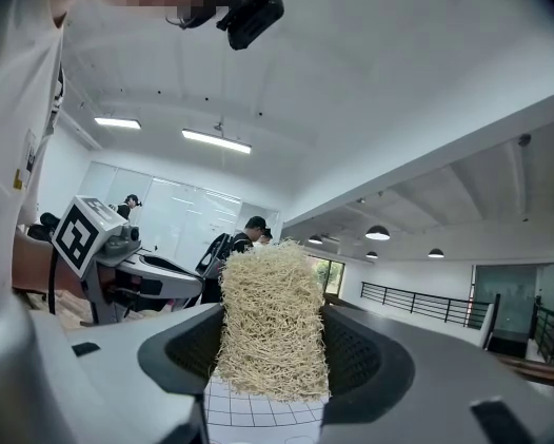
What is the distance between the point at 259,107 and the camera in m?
2.519

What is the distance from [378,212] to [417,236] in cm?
191.1

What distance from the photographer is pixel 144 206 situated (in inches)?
117.93

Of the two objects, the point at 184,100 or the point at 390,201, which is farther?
the point at 390,201

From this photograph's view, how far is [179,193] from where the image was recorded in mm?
3286

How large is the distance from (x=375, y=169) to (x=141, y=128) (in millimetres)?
4971

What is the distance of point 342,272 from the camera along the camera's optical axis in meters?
6.322

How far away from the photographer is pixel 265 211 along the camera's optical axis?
380.3cm

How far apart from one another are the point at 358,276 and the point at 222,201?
6.376 m

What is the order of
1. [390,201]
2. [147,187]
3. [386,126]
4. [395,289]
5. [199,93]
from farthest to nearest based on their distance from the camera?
[395,289] → [390,201] → [147,187] → [199,93] → [386,126]

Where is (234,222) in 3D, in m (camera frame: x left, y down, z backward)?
(0.972, -0.005, -3.564)

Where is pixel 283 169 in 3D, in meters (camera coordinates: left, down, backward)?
(-0.167, -1.286, -3.800)

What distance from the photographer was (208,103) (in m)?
2.539

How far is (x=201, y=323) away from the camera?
0.195 ft

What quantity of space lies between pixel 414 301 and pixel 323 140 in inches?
229.70

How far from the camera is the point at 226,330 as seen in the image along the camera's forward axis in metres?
0.071

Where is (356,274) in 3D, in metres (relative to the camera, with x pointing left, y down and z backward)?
(-3.532, 2.302, -6.408)

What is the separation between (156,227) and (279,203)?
2.871 m

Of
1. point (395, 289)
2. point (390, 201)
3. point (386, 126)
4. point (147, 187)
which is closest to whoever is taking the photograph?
point (386, 126)

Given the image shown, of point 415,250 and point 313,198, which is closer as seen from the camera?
point 313,198

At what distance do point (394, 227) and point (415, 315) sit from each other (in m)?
3.163

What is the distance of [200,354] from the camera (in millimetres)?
57
